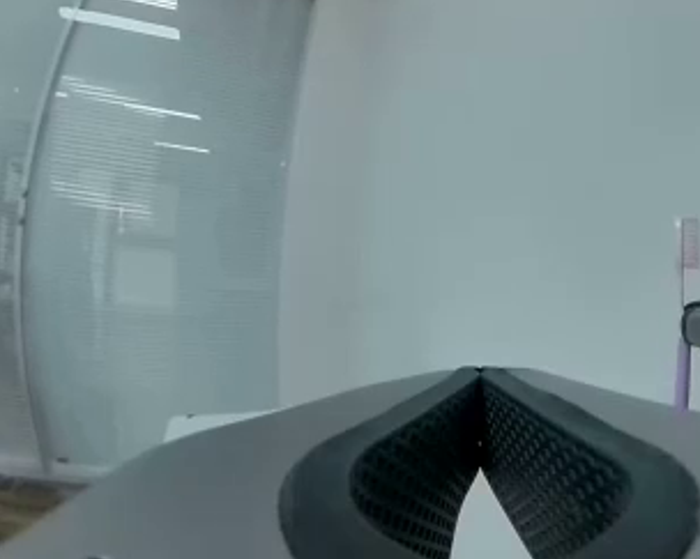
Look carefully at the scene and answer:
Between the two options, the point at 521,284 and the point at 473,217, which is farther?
the point at 473,217

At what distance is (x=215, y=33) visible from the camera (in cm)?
139.5

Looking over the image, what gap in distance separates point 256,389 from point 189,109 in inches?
49.74

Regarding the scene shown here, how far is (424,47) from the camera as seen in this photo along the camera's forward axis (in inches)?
38.54

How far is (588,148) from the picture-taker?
443 mm

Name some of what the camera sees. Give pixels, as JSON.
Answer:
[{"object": "brush", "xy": [682, 302]}]

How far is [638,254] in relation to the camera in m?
0.380

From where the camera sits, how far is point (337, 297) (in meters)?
1.739

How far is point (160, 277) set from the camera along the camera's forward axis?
4.968ft

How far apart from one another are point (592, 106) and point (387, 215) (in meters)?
0.834

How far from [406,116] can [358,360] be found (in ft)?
3.263

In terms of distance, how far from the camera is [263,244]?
162.3cm

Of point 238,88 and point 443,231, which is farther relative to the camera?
point 238,88

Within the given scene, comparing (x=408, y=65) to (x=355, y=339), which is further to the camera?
(x=355, y=339)

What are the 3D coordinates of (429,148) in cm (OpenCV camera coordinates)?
(21.7, -38.1, 94.8)

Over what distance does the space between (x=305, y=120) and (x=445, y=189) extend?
0.989 meters

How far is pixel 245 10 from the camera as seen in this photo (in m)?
1.405

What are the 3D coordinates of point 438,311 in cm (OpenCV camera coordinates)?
(22.7, 9.0, 91.0)
